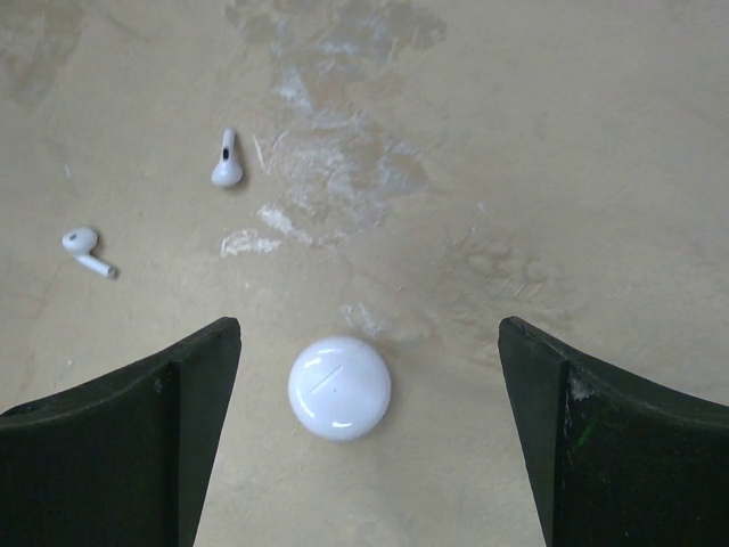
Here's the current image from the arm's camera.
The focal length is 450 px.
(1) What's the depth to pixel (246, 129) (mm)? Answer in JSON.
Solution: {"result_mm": 248}
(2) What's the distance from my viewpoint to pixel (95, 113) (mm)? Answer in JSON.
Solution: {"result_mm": 258}
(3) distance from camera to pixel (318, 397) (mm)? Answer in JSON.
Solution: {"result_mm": 207}
